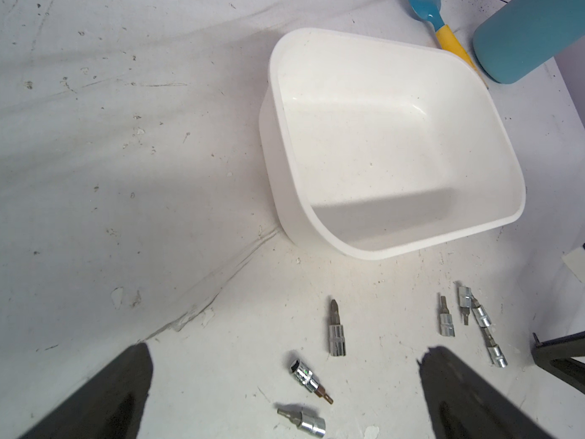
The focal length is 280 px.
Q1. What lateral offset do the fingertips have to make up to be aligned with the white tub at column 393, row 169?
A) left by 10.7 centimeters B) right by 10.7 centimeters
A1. B)

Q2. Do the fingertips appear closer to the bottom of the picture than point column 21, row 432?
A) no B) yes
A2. A)

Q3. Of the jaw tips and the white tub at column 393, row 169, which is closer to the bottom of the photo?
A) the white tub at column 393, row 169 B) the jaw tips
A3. B)

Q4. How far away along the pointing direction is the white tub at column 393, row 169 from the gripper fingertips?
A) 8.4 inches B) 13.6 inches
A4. A)

